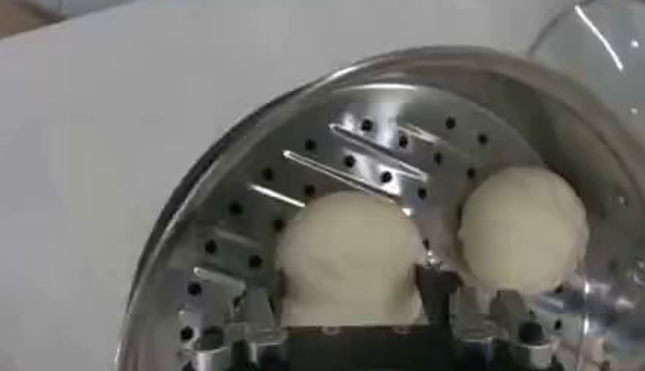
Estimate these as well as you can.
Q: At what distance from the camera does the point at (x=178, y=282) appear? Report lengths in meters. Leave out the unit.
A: 0.243
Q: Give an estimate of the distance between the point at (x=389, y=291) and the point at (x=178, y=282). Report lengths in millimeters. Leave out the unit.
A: 112
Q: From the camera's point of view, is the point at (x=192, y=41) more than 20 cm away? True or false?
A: True
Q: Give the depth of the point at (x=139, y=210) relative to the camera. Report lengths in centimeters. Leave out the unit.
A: 38.0
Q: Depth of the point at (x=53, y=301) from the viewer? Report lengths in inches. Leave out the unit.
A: 14.4
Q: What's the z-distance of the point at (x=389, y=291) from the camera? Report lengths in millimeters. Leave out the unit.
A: 191
